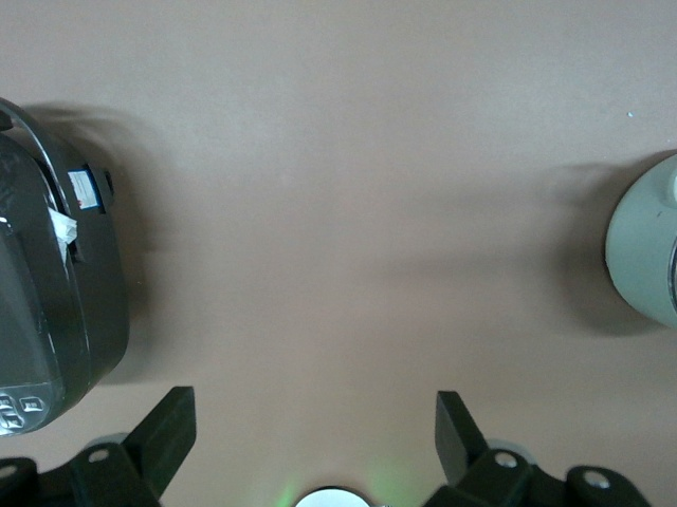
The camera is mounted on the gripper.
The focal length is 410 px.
Work out how far the surface at (x=433, y=92) is from the surface at (x=143, y=318). No need to be exact.
53 cm
How far into the scene is the surface at (x=143, y=318), counting from the camera? No need to be exact.
62 cm
Which lies at a shorter distance from the camera: the surface at (x=271, y=421) or the surface at (x=433, y=92)?
the surface at (x=433, y=92)
Estimate depth: the surface at (x=660, y=427). No need to be exact.
66 cm
So how far away from us is the surface at (x=473, y=324) in this picture? No need to be exact.
62 cm
